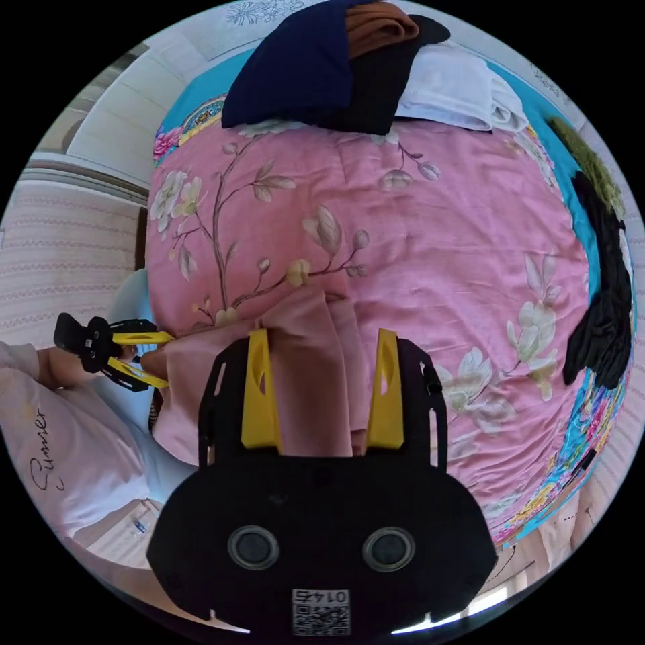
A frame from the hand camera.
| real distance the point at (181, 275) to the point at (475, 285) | 33.9 centimeters |
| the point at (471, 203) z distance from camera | 13.2 centimeters |
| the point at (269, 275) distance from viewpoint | 17.6 centimeters |
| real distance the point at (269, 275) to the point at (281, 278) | 1.3 centimeters |
